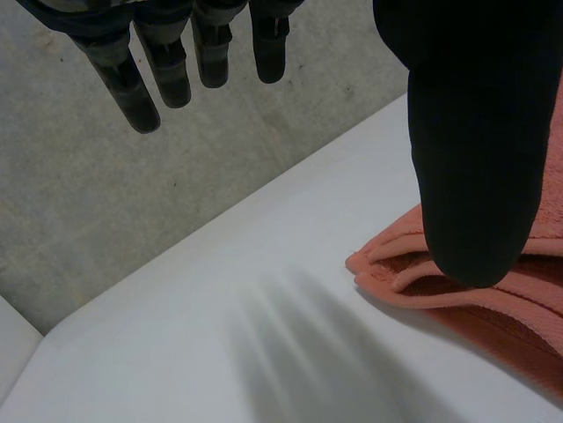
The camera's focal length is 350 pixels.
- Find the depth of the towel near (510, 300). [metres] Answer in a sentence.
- From the lens, the towel near (510, 300) is about 0.176m away.
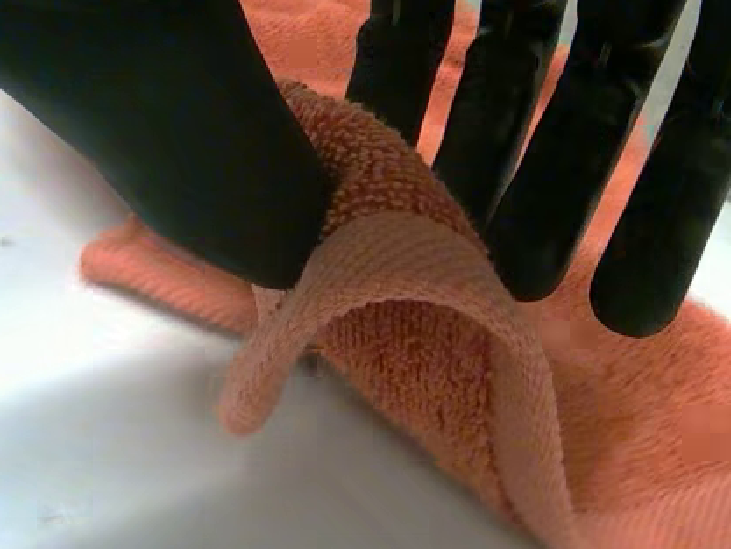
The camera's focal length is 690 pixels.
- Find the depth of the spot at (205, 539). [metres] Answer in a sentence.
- From the lens, the spot at (205, 539) is about 0.161m away.
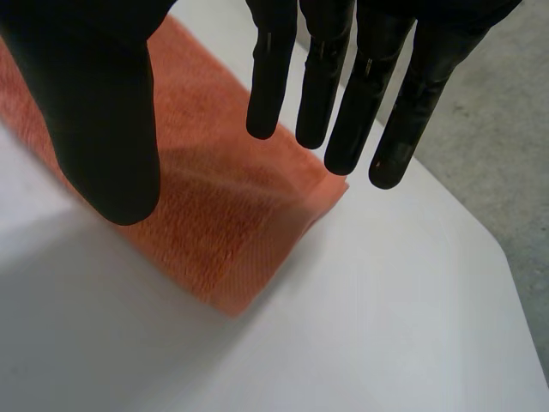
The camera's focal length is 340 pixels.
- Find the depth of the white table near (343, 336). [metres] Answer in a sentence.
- From the lens, the white table near (343, 336) is about 0.212m away.
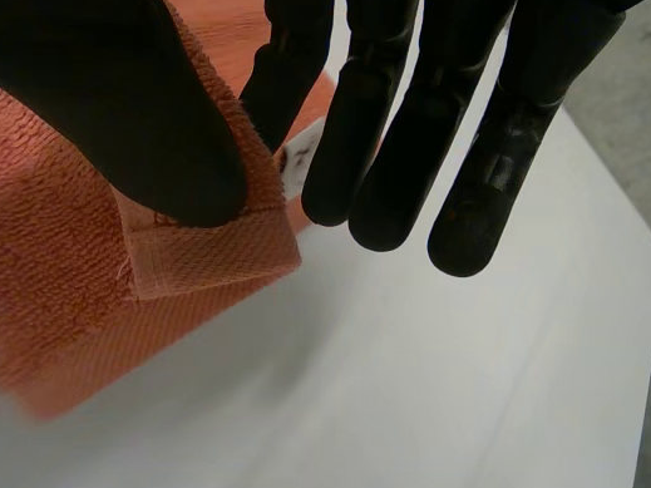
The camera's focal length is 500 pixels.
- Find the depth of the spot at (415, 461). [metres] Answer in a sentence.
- From the lens, the spot at (415, 461) is about 0.256m away.
